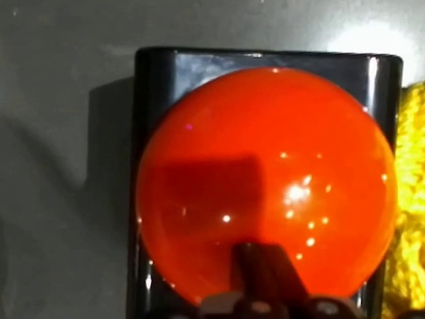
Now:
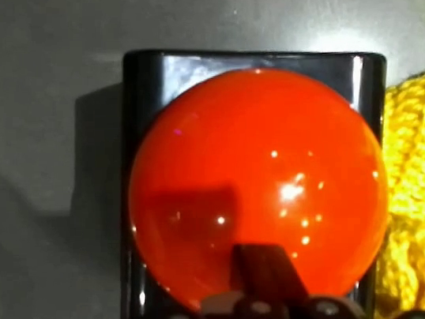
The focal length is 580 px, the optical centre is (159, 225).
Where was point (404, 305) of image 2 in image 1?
[414, 305]
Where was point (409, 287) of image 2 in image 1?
[419, 288]
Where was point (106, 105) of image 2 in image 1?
[128, 90]
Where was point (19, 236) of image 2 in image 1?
[36, 218]
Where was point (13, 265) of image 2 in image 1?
[30, 247]
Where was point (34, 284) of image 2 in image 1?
[49, 266]
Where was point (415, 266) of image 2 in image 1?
out of view
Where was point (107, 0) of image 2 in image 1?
out of view
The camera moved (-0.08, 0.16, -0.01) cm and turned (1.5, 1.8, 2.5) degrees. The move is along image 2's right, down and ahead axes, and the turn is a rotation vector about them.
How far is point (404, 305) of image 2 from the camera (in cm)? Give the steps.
Match in image 1: (414, 305)
Lens distortion: small
With the camera's turn undone = (414, 305) rotated by (-1.5, -1.8, -2.5) degrees = (397, 309)
Disparity in x = 397 - 404 = -7 px, too small to triangulate
Depth ≈ 21.2 cm
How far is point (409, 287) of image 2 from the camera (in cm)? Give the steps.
Match in image 1: (419, 288)
Lens distortion: small
With the camera's turn undone = (419, 288) rotated by (-1.5, -1.8, -2.5) degrees = (401, 292)
Disparity in x = 401 - 409 = -8 px, too small to triangulate
Depth ≈ 21.1 cm
